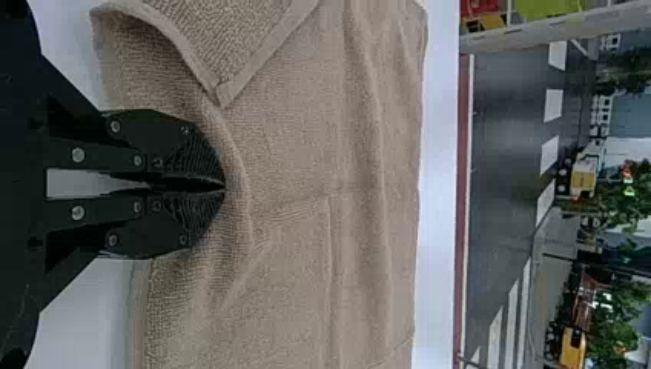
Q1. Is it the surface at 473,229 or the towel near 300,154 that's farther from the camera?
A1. The surface at 473,229

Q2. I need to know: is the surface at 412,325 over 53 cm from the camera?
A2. No

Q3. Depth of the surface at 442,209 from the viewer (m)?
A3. 0.441 m

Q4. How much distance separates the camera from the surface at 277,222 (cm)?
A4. 24.2 cm

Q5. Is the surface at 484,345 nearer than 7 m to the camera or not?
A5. Yes

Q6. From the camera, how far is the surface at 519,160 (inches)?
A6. 153.1 in

